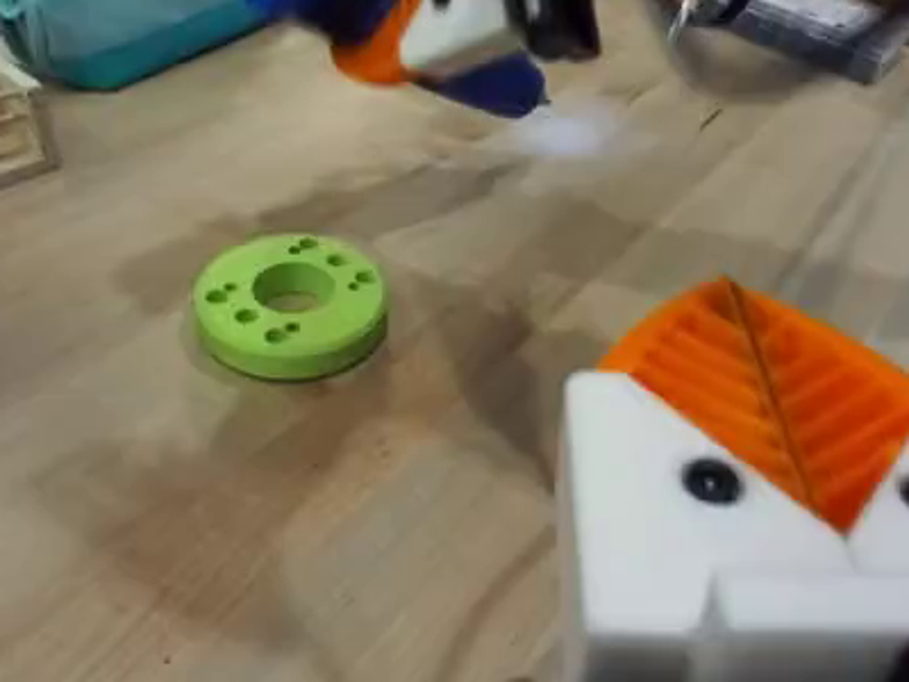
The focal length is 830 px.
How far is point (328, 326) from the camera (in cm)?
37.6
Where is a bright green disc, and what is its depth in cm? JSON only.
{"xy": [292, 292], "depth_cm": 41.6}
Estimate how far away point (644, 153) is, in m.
0.594
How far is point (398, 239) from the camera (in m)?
0.468
